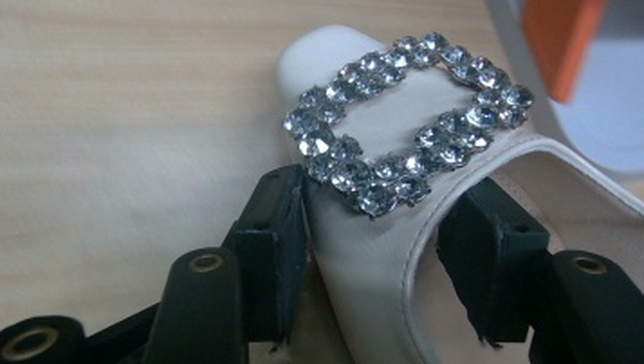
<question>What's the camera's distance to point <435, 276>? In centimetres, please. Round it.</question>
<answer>11 cm</answer>
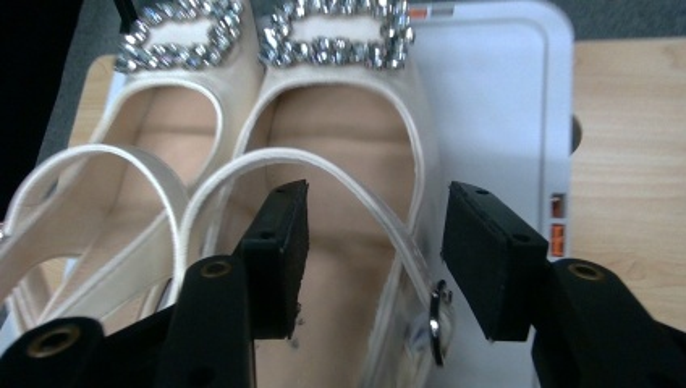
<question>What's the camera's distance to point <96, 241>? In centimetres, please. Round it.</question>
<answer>16 cm</answer>
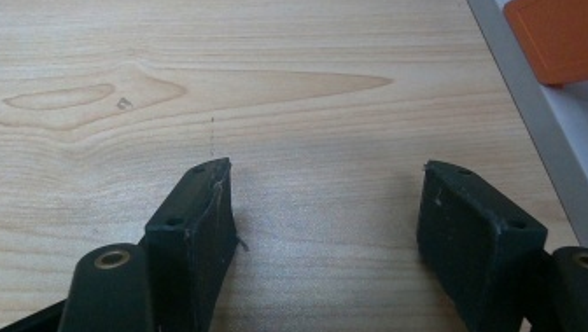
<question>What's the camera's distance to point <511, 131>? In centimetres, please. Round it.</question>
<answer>13 cm</answer>
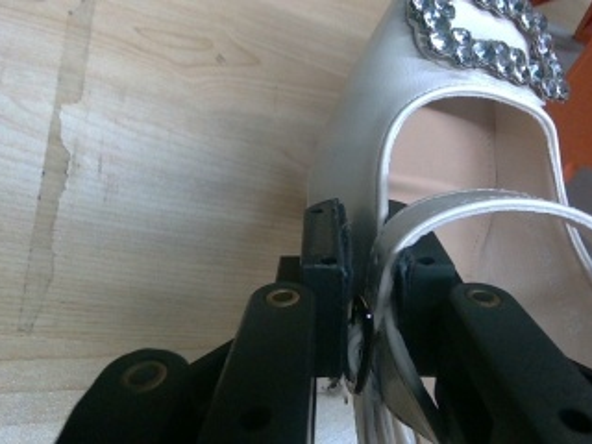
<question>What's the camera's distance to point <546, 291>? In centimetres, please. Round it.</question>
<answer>14 cm</answer>
